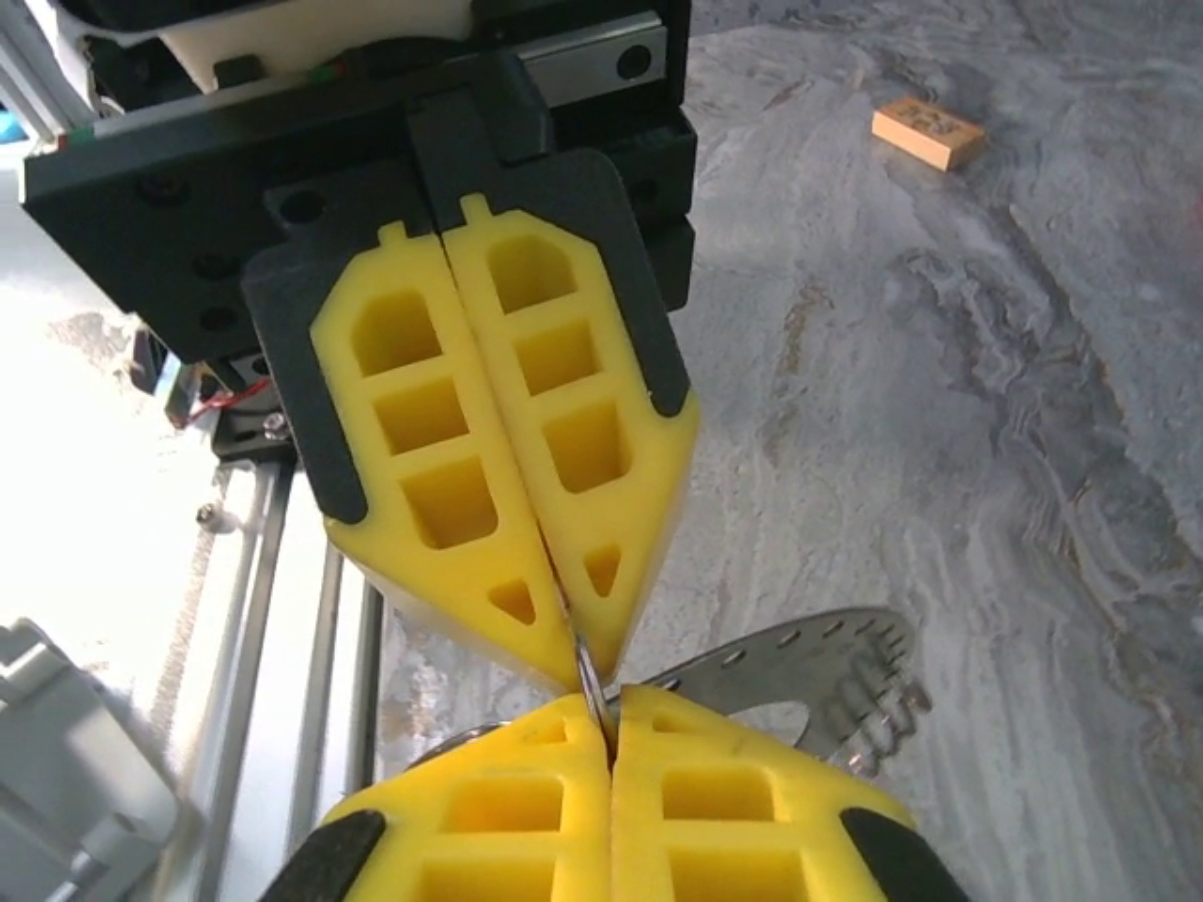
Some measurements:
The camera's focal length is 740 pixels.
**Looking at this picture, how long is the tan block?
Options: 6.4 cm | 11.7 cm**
6.4 cm

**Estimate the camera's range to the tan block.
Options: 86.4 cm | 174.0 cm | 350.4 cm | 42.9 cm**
42.9 cm

